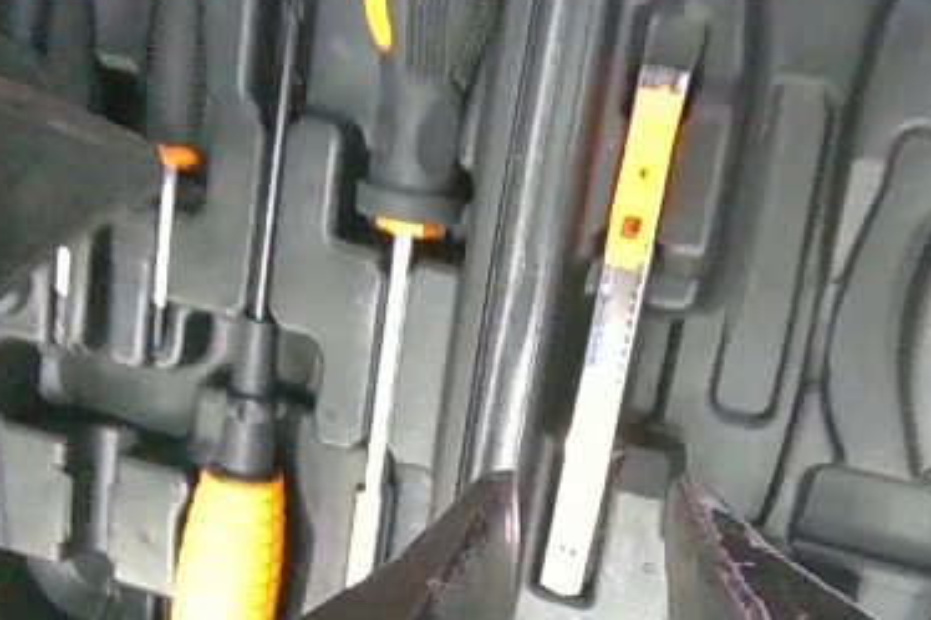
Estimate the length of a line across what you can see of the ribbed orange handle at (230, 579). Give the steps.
Actual size ≈ 2.7 cm
Edges: (178, 573), (276, 586)
Size in the image = √((276 - 178)² + (586 - 573)²) = 99 px
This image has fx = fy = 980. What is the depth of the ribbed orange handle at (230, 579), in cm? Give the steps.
Distance = focal length × actual size / size in the image = 980 × 2.7 / 99 = 26.7 cm
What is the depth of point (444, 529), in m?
0.117
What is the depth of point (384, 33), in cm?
21.4
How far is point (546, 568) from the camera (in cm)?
23.2
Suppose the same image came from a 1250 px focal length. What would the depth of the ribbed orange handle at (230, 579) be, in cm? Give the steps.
Distance = focal length × actual size / size in the image = 1250 × 2.7 / 99 = 34.1 cm
